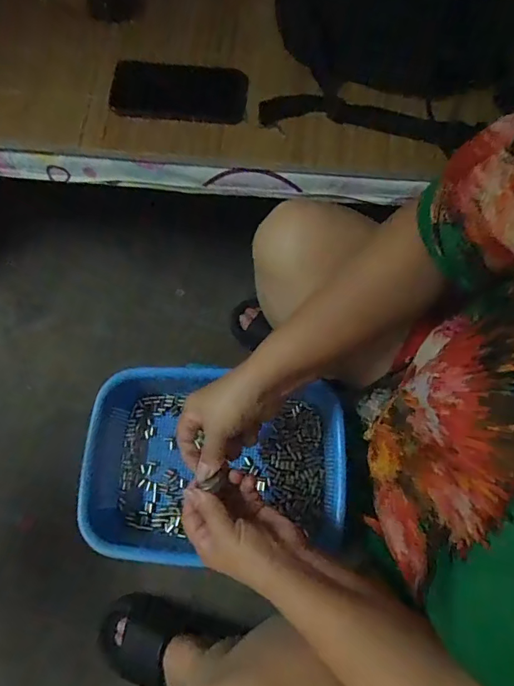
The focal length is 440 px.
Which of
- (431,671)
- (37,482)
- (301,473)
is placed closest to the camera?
(431,671)

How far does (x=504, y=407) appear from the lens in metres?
0.239

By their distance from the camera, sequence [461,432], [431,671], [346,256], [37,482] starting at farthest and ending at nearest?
[37,482], [346,256], [431,671], [461,432]

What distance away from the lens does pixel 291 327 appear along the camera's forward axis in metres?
0.409

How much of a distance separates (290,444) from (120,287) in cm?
52.1

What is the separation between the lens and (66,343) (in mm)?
929

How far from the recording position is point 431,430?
32.0cm

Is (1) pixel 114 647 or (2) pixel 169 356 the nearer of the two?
(1) pixel 114 647

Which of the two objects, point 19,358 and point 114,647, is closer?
point 114,647

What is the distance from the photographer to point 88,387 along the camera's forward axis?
948 millimetres

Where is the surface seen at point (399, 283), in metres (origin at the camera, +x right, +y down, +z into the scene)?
(0.130, -0.054, 0.403)

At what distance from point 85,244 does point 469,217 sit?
0.726 metres

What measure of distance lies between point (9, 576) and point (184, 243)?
72.5cm

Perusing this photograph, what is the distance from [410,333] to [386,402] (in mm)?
89

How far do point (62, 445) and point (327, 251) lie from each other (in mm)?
767

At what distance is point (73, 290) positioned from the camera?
35.33 inches

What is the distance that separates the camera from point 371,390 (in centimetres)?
50.3

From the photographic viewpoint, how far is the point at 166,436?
1.864 ft

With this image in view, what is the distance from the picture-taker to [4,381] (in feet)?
3.000

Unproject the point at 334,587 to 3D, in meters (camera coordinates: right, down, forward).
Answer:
(0.063, 0.201, 0.366)

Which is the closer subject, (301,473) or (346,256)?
(346,256)

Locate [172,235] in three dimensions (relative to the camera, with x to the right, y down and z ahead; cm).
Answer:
(-15.7, -20.0, 82.6)

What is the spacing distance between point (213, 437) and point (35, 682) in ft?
2.525
